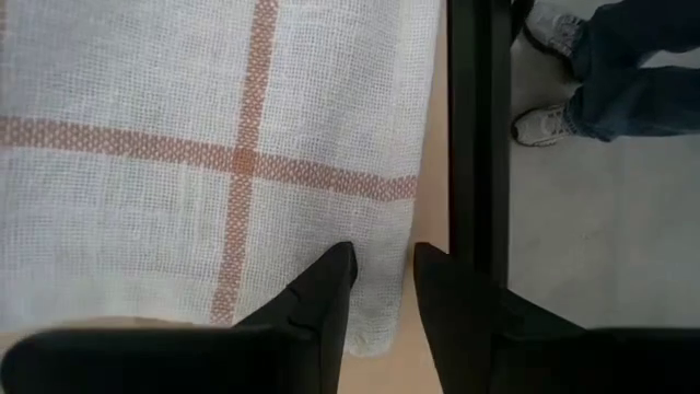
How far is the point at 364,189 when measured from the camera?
0.105 metres

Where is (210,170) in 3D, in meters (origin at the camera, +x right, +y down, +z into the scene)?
(-0.040, -0.009, 0.100)

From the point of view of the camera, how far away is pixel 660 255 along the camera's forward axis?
1.030 metres

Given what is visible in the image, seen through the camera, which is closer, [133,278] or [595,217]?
[133,278]

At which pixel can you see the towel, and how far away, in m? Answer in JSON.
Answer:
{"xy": [164, 164], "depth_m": 0.098}

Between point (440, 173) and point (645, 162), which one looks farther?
point (645, 162)

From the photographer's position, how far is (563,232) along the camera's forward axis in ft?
3.236

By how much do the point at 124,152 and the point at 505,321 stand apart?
0.334 feet

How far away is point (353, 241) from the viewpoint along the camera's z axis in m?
0.107

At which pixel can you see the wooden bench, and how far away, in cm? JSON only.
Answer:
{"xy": [432, 234], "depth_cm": 11.0}

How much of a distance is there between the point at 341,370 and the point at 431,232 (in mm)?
52

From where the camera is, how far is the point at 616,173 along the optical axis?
0.980 metres

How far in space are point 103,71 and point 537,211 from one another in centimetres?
105.2

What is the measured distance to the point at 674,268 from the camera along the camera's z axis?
3.416 ft

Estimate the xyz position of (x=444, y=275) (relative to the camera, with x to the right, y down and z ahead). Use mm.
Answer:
(22, 18, 84)

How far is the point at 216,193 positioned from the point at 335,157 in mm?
36

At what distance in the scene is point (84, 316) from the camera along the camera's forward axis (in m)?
0.101

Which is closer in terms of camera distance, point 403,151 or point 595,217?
point 403,151

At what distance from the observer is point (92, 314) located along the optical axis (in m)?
0.101

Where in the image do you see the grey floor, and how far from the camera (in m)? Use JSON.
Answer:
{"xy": [602, 230], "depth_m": 0.997}

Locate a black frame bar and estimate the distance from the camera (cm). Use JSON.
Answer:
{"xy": [478, 131], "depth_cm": 10.8}
